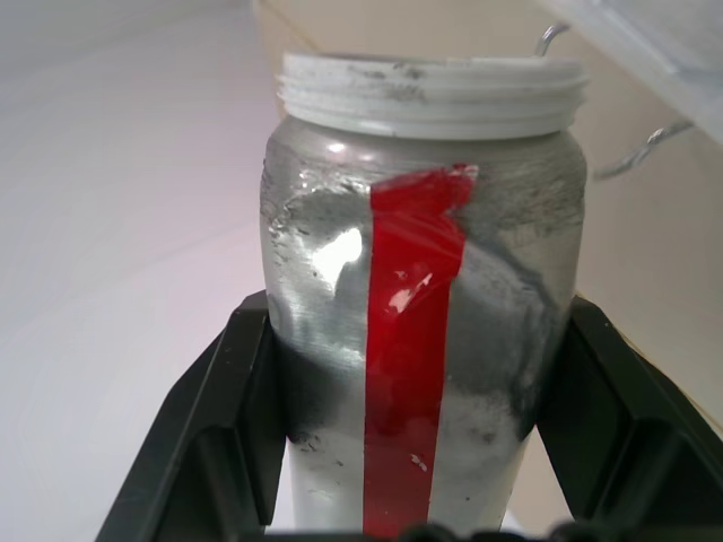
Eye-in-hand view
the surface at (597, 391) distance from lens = 6.5 cm
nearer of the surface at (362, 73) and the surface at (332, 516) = the surface at (362, 73)
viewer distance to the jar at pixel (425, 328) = 6.1 cm
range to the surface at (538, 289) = 6.2 cm
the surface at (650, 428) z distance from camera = 6.0 cm
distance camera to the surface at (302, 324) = 6.6 cm
